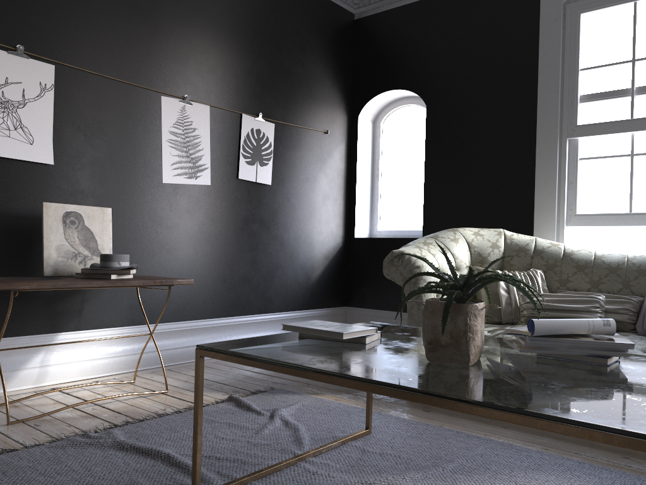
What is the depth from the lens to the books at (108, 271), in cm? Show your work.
Edges: (81, 271), (136, 271)
Actual size across the line of sight ≈ 33.4 cm
Apparent size = 136 - 81 = 55 px
Focal length ≈ 560 px
Distance = focal length · actual size / apparent size = 560 · 33.4 / 55 = 340.1 cm
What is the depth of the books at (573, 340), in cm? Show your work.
Edges: (526, 341), (632, 341)
Actual size across the line of sight ≈ 36.6 cm
Apparent size = 632 - 526 = 106 px
Distance = focal length · actual size / apparent size = 560 · 36.6 / 106 = 193.4 cm
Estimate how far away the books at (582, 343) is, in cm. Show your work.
Edges: (517, 336), (634, 344)
Actual size across the line of sight ≈ 40.6 cm
Apparent size = √((634 - 517)² + (344 - 336)²) = 117 px
Distance = focal length · actual size / apparent size = 560 · 40.6 / 117 = 194.3 cm
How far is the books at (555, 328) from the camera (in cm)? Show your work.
Edges: (502, 328), (616, 327)
Actual size across the line of sight ≈ 40.1 cm
Apparent size = √((616 - 502)² + (328 - 327)²) = 114 px
Distance = focal length · actual size / apparent size = 560 · 40.1 / 114 = 197.0 cm
